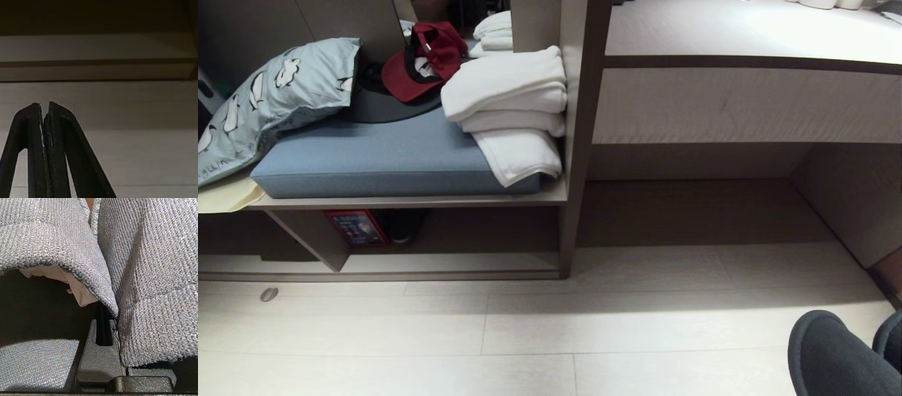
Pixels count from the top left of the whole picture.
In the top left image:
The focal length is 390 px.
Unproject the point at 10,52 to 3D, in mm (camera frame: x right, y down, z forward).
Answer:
(-185, -100, 813)

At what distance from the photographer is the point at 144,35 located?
889mm

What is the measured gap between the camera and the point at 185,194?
77.7 centimetres

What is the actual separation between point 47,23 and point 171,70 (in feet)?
0.942

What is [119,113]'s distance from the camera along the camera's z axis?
0.859m

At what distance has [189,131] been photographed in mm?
858

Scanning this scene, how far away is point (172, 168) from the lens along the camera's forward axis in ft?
2.637

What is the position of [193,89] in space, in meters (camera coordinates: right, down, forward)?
(0.200, -0.020, 0.921)

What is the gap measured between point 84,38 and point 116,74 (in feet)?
0.343

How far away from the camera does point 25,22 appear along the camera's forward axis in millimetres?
864

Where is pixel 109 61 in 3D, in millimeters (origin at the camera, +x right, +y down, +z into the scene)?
(19, -78, 843)

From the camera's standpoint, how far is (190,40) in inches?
35.27

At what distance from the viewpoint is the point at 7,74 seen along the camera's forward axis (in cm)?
82.8

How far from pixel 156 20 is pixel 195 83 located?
0.164 metres

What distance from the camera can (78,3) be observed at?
91.7cm

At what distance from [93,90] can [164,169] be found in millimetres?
224
